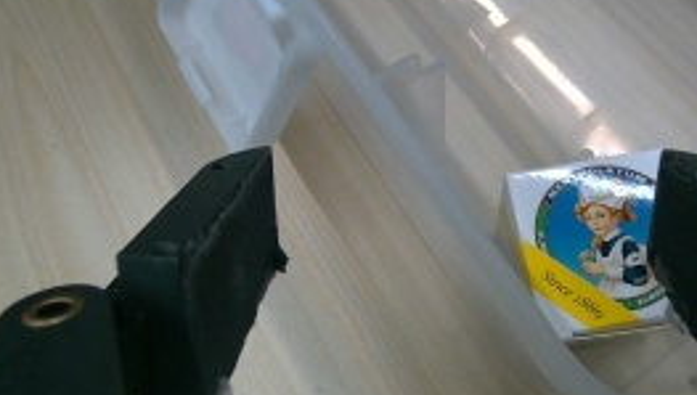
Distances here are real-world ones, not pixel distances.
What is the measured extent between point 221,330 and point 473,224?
15.0cm

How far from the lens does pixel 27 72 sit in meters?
0.27

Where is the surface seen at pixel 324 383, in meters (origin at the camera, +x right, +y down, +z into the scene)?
(-0.007, 0.063, 0.206)

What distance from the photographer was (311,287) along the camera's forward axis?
21.8cm

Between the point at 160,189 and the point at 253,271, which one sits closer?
the point at 253,271

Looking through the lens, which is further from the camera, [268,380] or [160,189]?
[160,189]

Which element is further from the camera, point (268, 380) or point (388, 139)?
point (388, 139)

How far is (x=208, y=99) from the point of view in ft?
0.61

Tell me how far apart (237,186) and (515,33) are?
0.19 metres

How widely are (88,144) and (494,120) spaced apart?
0.556 feet

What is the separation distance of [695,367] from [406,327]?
0.10 metres

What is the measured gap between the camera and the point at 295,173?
0.23 m

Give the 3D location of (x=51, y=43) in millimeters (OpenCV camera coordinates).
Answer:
(-135, -71, 275)

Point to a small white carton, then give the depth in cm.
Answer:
(589, 245), 14.0 cm

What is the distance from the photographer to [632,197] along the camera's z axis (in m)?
0.14

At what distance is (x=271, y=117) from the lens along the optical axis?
167 mm

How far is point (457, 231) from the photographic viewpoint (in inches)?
8.47

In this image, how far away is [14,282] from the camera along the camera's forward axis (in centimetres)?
23.9
